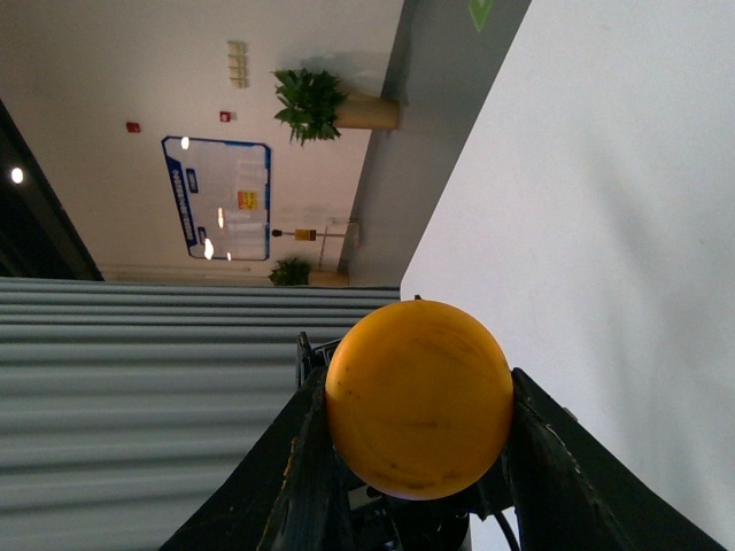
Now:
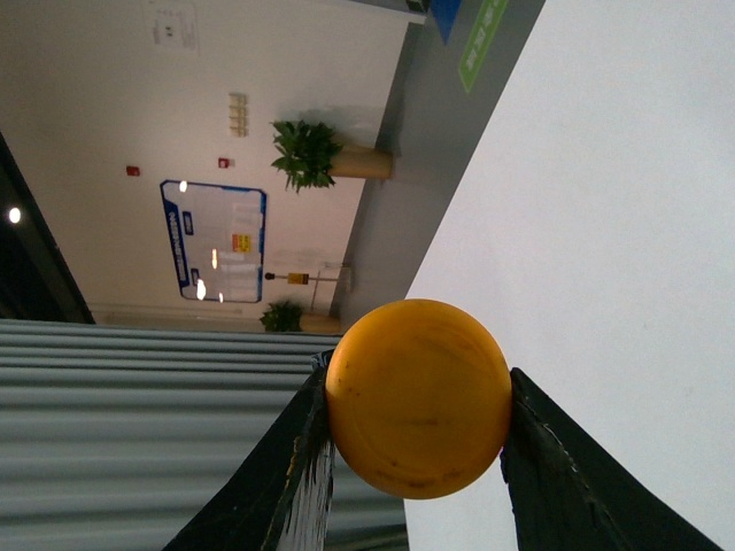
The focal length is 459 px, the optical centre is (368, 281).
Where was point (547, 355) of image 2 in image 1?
[575, 283]
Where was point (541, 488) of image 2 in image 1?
on the gripper
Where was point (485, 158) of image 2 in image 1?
[505, 79]
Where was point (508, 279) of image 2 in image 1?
[531, 207]
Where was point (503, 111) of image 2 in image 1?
[527, 22]
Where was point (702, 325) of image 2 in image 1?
out of view
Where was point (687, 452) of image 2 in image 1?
out of view
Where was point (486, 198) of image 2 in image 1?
[506, 122]
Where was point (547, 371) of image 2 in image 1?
[574, 300]
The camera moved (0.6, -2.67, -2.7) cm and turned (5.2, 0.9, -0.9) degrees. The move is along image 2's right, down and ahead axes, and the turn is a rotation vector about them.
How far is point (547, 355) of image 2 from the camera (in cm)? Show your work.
In image 1: (575, 283)
Lens distortion: small
Corrected for the turn = (575, 283) rotated by (-5.2, -0.9, 0.9) degrees = (567, 328)
Shift in y = 328 − 355 = -27 px
Pixels from centre = 328 − 281 = 47 px
Depth = (focal length × move down − pixels from centre × move ahead) / shift = (459 × (-2.67) − 47 × (-2.7)) / (-27) = (-1225.53 − (-126.9)) / (-27) = -1098.63 / (-27) = 40.7 cm
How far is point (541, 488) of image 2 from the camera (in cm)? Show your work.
In image 1: it moves with the camera, so can't triangulate
Depth ≈ 7.7 cm
